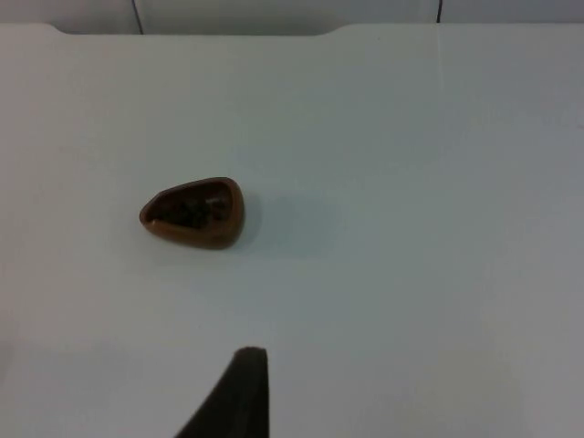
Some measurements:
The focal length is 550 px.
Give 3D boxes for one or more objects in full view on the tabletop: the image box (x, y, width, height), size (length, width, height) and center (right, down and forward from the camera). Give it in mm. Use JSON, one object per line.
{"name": "brown wooden bowl", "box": [140, 177, 104, 72], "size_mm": [91, 65, 28], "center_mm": [-89, -1, 504]}

